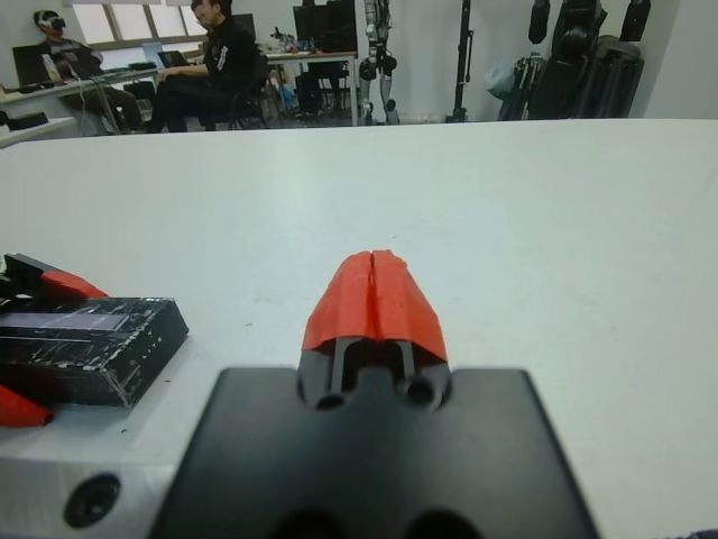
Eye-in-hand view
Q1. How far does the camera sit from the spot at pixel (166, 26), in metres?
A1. 3.539 meters

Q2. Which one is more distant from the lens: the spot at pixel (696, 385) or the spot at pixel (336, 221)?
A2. the spot at pixel (336, 221)

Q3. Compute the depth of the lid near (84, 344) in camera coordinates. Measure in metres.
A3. 0.153 meters

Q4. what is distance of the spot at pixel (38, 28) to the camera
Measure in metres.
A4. 2.313 meters

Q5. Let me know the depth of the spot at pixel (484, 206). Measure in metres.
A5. 0.313 meters

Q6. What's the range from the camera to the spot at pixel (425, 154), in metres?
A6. 0.456 meters

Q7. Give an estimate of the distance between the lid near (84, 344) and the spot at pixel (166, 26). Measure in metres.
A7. 4.900 meters

